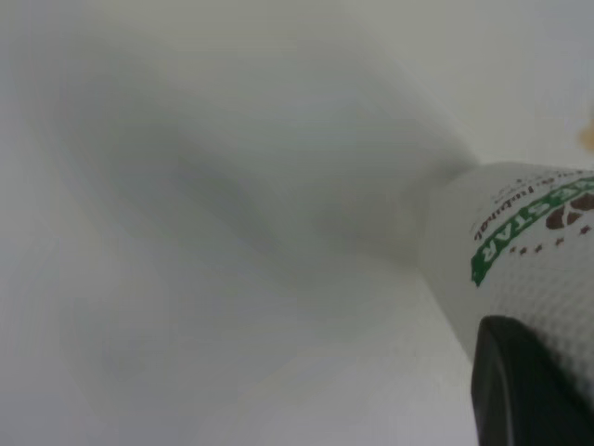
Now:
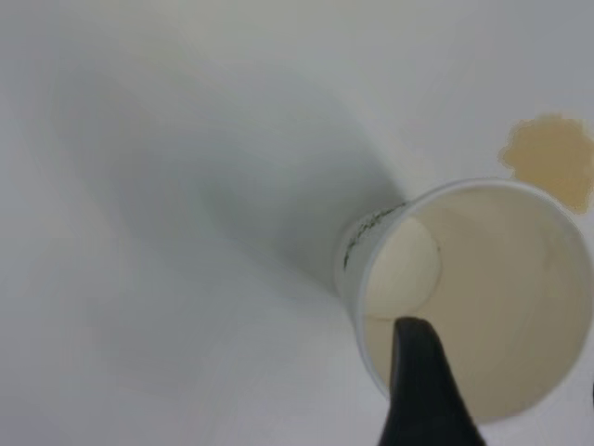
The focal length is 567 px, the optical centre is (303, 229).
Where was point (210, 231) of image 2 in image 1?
[206, 238]
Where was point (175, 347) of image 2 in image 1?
[164, 385]
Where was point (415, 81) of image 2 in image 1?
[466, 41]
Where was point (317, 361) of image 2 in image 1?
[344, 399]
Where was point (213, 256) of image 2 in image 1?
[210, 270]
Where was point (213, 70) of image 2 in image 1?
[206, 27]
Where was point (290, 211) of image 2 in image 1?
[307, 210]
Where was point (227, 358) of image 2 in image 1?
[231, 397]
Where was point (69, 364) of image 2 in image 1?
[28, 411]
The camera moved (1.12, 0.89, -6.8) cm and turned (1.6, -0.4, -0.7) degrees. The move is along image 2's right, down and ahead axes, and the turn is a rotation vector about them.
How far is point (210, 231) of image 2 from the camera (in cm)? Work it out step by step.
Match in image 1: (206, 238)
Lens distortion: small
Corrected for the turn = (206, 238) rotated by (-1.6, 0.4, 0.7) degrees = (210, 253)
Disparity in y = 253 − 231 = 22 px
Pixels from centre = 253 − 229 = 24 px
Depth = (focal length × move down − pixels from centre × move ahead) ÷ disparity = (567 × 0.89 − 24 × (-6.8)) ÷ 22 = (504.63 − (-163.2)) ÷ 22 = 667.83 ÷ 22 = 30.4 cm
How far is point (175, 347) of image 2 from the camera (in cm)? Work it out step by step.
Match in image 1: (164, 385)
Lens distortion: small
Corrected for the turn = (164, 385) rotated by (-1.6, 0.4, 0.7) degrees = (165, 400)
Disparity in y = 400 − 347 = 53 px
Pixels from centre = 400 − 229 = 171 px
Depth = (focal length × move down − pixels from centre × move ahead) ÷ disparity = (567 × 0.89 − 171 × (-6.8)) ÷ 53 = (504.63 − (-1162.8)) ÷ 53 = 1667.43 ÷ 53 = 31.5 cm
